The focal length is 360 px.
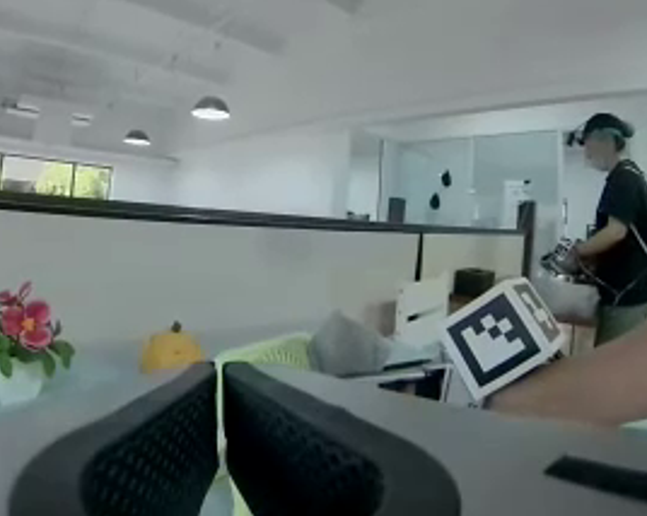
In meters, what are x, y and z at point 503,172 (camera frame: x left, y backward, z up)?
(-2.476, -4.921, 1.067)

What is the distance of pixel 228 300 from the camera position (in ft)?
2.539

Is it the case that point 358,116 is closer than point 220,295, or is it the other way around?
point 220,295

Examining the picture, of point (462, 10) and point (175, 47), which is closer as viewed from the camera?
point (462, 10)

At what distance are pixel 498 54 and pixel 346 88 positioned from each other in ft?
6.162

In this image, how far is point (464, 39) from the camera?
3478 mm

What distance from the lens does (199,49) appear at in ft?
15.115

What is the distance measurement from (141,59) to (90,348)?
213.12 inches

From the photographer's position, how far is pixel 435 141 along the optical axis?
17.989 ft

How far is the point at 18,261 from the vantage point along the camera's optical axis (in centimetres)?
44.4

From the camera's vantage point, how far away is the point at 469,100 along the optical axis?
11.487 ft

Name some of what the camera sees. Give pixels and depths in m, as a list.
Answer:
- green basket (261,353): 0.330 m

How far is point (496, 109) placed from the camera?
345.2 centimetres

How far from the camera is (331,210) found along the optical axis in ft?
15.547

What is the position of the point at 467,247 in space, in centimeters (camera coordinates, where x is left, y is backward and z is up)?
(-66.9, -175.5, 3.8)

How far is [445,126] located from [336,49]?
74.19 inches

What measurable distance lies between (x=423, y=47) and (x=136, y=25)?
12.136ft

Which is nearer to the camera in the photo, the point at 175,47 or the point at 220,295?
the point at 220,295
